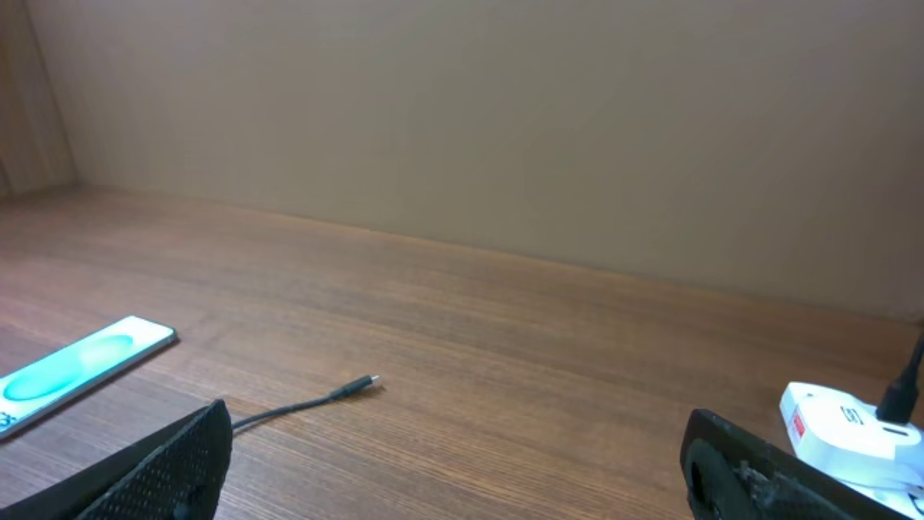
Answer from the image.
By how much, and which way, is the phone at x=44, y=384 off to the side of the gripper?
Roughly 32.7 centimeters to the left for the phone at x=44, y=384.
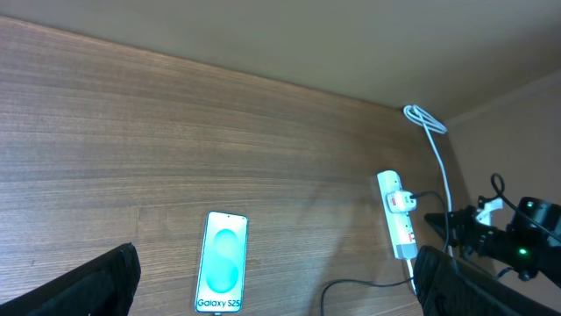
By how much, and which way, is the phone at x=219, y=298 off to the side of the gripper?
Roughly 9.0 centimeters to the left for the phone at x=219, y=298.
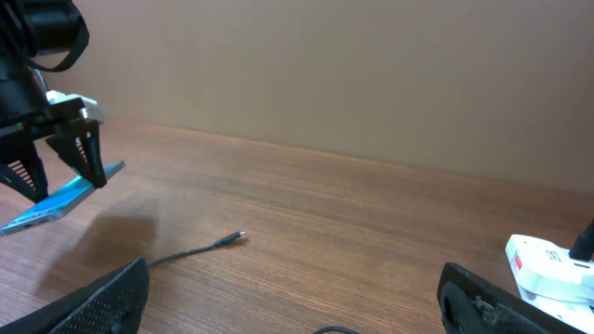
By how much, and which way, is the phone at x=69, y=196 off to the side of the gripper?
Roughly 24.7 centimeters to the left for the phone at x=69, y=196.
